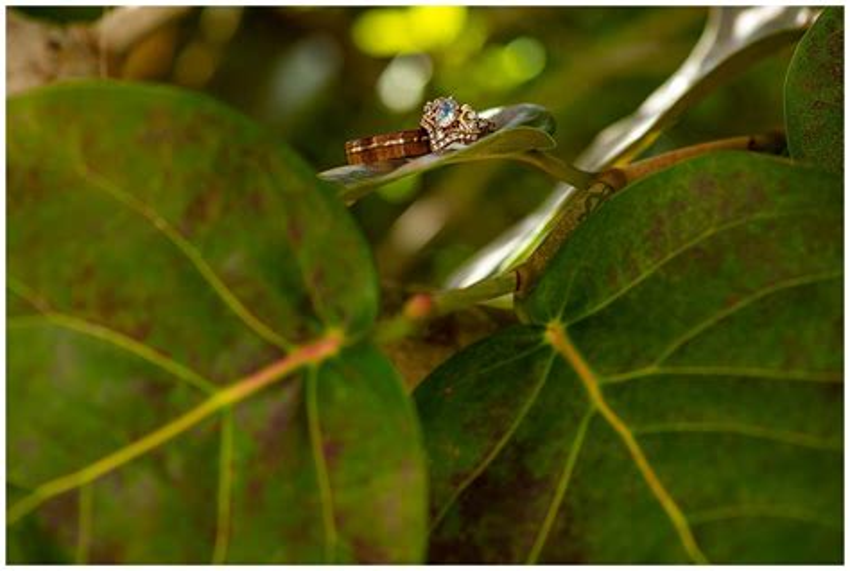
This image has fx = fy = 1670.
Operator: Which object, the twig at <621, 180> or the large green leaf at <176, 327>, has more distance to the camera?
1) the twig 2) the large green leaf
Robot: 1
